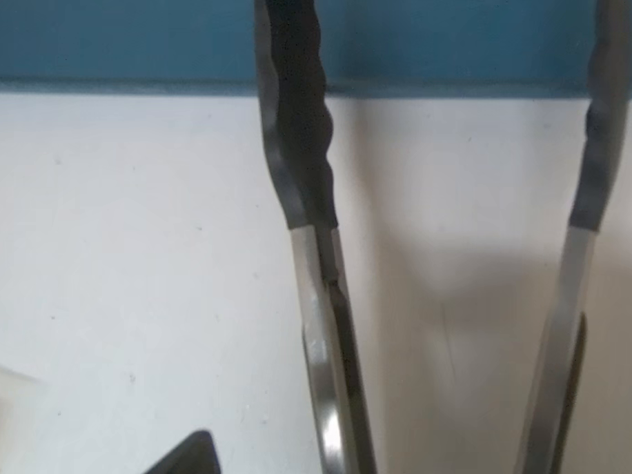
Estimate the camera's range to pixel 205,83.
181 mm
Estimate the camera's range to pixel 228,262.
168 mm
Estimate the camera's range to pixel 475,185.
143 mm
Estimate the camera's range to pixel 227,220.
172 mm
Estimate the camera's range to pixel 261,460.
152 mm
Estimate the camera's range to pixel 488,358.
133 mm
